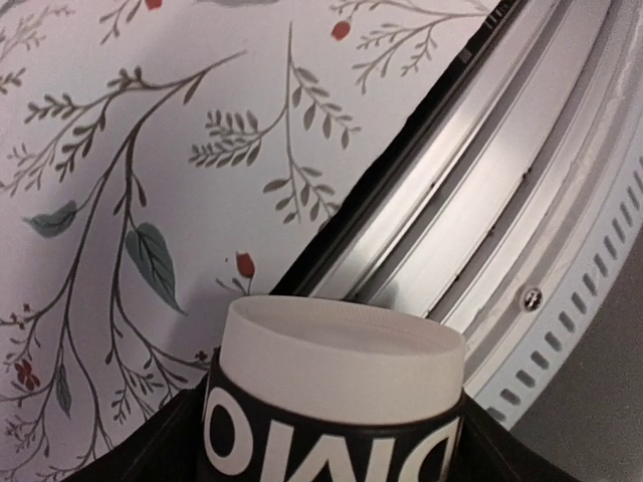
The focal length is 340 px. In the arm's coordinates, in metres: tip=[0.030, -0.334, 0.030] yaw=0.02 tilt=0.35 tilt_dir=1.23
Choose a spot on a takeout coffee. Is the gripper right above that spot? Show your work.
Takeout coffee: at (329, 391)
Spot straight below the gripper: (310, 369)
Gap right in the image: about -0.003 m
Gap up in the image: about 0.028 m, after correcting for the viewing angle (in raw pixels, the point is below the landing spot)
Image right, in the arm's axes = (cos(yaw), sin(yaw)) = (cos(0.02), sin(0.02)) = (1.000, 0.020)
Image up, in the arm's axes = (-sin(yaw), cos(yaw)) = (-0.020, 1.000)
Move = gap right * image right + gap up * image up = -0.003 * (1.000, 0.020) + 0.028 * (-0.020, 1.000) = (-0.004, 0.028) m
Target = tip + move = (0.030, -0.334) + (-0.004, 0.028) = (0.026, -0.306) m
Distance to move = sqrt((-0.004)^2 + 0.028^2) = 0.028 m
Lined up (within 0.02 m)? 0.028 >= 0.02, so no
